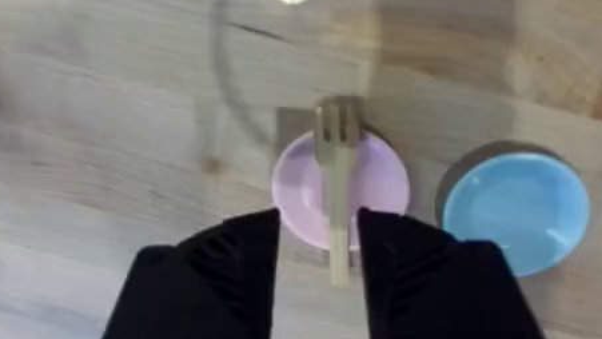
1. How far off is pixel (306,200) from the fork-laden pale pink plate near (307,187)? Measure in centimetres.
0.9 cm.
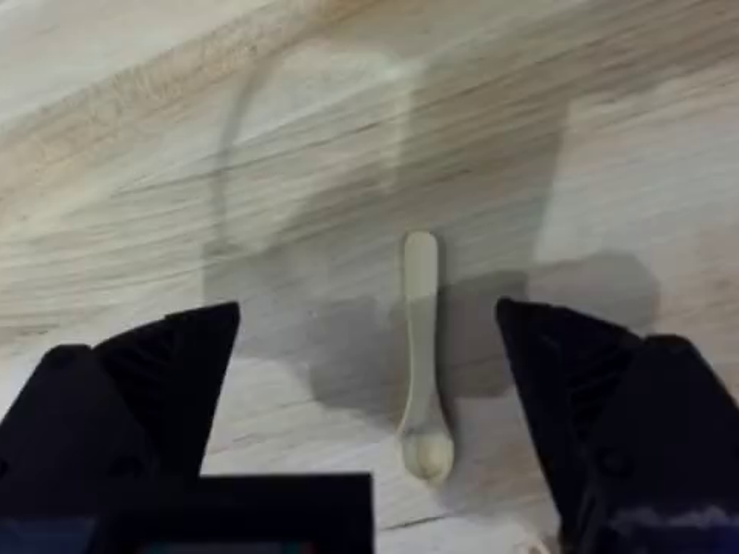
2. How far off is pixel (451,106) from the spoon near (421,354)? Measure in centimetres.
10.0 cm.
